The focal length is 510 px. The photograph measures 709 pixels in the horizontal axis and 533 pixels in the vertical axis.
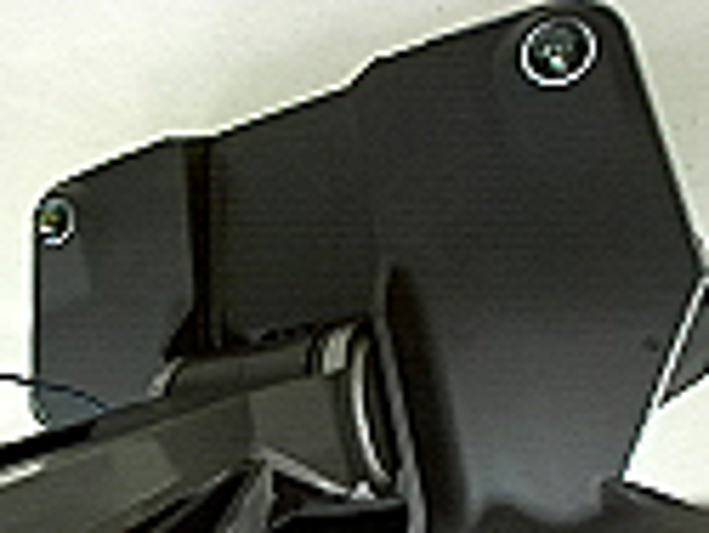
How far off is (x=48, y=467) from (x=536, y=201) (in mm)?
352

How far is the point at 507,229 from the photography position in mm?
400

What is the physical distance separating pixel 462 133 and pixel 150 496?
343 millimetres

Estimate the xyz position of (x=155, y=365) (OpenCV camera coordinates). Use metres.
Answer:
(-0.193, 0.097, 0.500)

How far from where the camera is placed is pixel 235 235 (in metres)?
0.534

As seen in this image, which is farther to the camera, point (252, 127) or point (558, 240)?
point (252, 127)

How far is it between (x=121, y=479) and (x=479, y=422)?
0.263m

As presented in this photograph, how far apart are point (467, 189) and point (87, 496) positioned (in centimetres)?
33.0

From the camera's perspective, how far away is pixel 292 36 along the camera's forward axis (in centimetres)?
79.0

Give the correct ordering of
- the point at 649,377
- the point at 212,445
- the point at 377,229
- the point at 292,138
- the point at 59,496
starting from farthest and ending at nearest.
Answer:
the point at 292,138 > the point at 377,229 > the point at 649,377 > the point at 212,445 > the point at 59,496

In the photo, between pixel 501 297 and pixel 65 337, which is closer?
pixel 501 297

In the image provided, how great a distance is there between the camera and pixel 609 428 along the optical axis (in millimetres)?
358

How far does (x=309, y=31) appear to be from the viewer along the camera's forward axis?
0.780m

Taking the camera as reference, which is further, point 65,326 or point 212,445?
point 65,326

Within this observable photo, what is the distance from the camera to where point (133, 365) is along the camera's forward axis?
0.513 metres

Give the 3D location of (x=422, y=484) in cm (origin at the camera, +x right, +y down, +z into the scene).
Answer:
(5.1, 16.2, 38.0)

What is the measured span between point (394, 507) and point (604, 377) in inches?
7.23

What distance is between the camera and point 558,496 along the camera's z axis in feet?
1.185

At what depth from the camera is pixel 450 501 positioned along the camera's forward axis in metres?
0.375

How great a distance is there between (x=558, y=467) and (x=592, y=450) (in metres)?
0.026

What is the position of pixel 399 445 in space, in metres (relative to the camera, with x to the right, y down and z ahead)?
(0.032, 0.127, 0.364)

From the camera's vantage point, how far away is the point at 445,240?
41.1 centimetres

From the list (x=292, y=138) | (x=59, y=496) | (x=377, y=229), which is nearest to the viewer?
(x=59, y=496)
